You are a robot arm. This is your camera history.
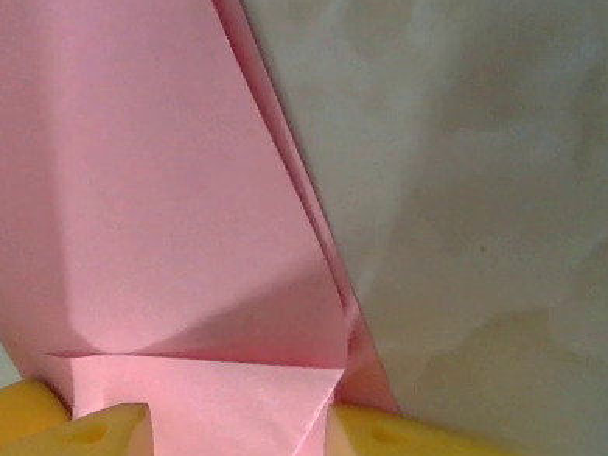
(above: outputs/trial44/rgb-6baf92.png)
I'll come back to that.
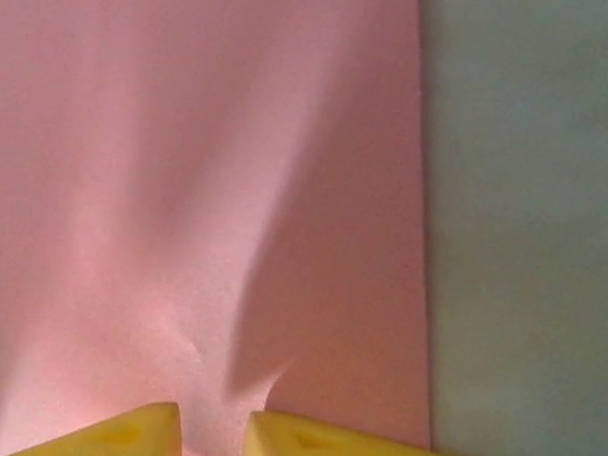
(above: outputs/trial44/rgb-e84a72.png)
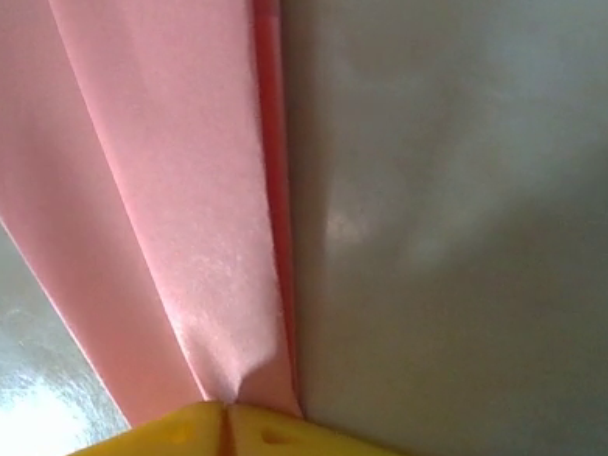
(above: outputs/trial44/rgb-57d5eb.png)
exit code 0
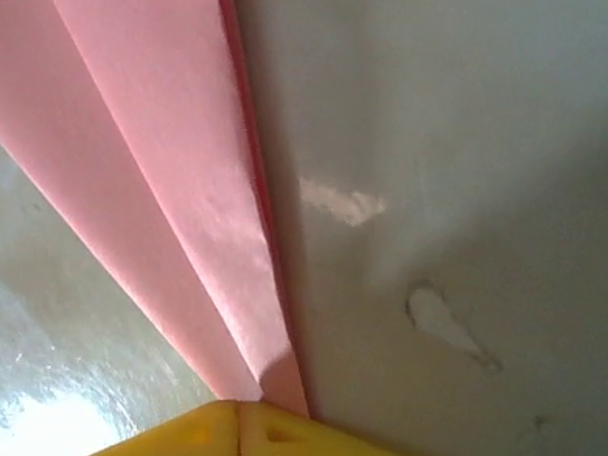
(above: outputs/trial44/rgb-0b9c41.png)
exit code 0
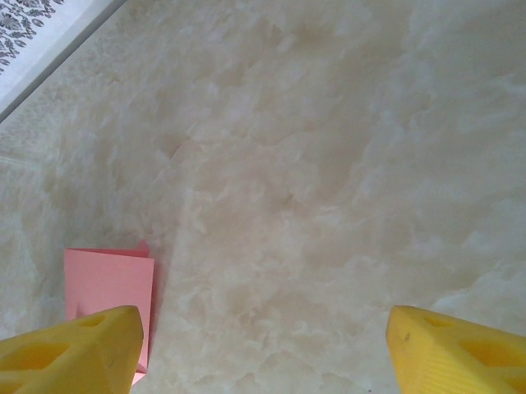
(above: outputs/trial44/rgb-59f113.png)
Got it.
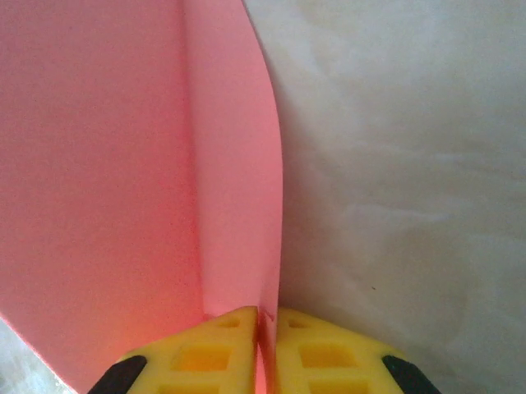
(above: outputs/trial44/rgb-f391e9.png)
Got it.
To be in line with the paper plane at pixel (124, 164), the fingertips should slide 41 millimetres left.
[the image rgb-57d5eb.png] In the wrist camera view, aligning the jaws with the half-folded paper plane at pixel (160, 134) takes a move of 11 millimetres left and 45 millimetres up.
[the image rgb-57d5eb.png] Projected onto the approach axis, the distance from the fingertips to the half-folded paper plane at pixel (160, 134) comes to 8 millimetres.
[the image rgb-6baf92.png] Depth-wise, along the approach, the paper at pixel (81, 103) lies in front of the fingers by 26 millimetres.
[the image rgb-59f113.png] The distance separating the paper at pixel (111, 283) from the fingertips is 253 millimetres.
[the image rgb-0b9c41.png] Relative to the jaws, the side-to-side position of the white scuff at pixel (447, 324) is 23 millimetres right.
